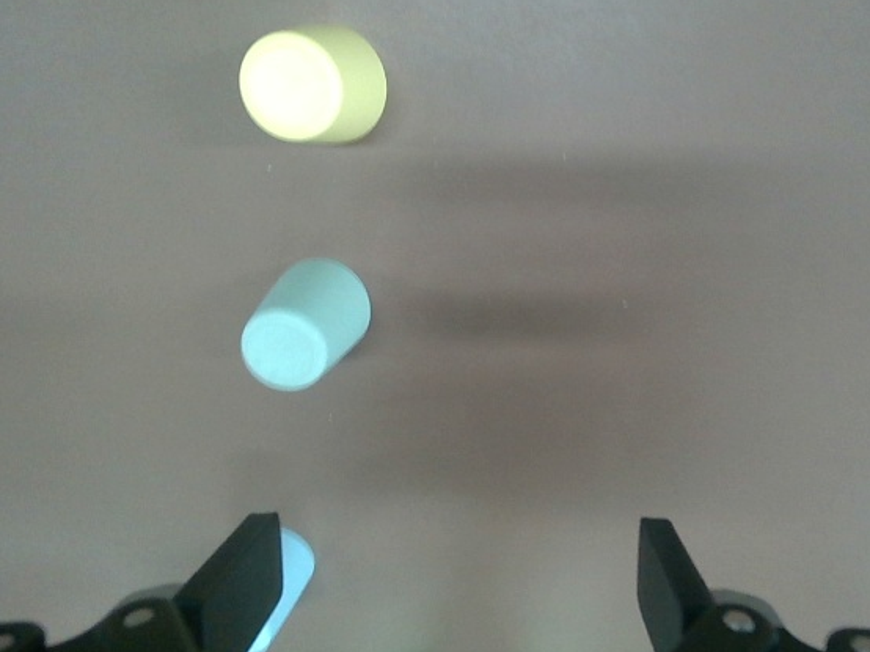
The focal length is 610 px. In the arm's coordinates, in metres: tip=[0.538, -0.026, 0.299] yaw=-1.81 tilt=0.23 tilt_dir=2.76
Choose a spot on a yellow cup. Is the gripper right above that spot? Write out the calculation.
Yellow cup: pixel (311, 84)
Where the gripper would land: (500, 253)
Gap right in the image ≈ -0.099 m
Gap up in the image ≈ 0.118 m
Image right, in the arm's axes = (cos(yaw), sin(yaw)) = (cos(-1.81), sin(-1.81)) = (-0.237, -0.972)
Image up, in the arm's axes = (-sin(yaw), cos(yaw)) = (0.972, -0.237)
Move = gap right × image right + gap up × image up = -0.099 × (-0.237, -0.972) + 0.118 × (0.972, -0.237) = (0.138, 0.068) m
Target = tip + move = (0.538, -0.026) + (0.138, 0.068) = (0.676, 0.042) m
Distance to move = √(0.138² + 0.068²) = 0.154 m
Lined up (within 0.02 m)? 0.154 ≥ 0.02, so no
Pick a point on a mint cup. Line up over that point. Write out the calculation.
Mint cup: pixel (303, 324)
Where the gripper would land: (500, 253)
Gap right in the image ≈ -0.120 m
Gap up in the image ≈ -0.023 m
Image right, in the arm's axes = (cos(yaw), sin(yaw)) = (cos(-1.81), sin(-1.81)) = (-0.237, -0.972)
Image up, in the arm's axes = (-sin(yaw), cos(yaw)) = (0.972, -0.237)
Move = gap right × image right + gap up × image up = -0.120 × (-0.237, -0.972) + (-0.023) × (0.972, -0.237) = (0.006, 0.122) m
Target = tip + move = (0.538, -0.026) + (0.006, 0.122) = (0.544, 0.096) m
Distance to move = √(0.006² + 0.122²) = 0.122 m
Lined up before moving (within 0.02 m)? 0.122 ≥ 0.02, so no
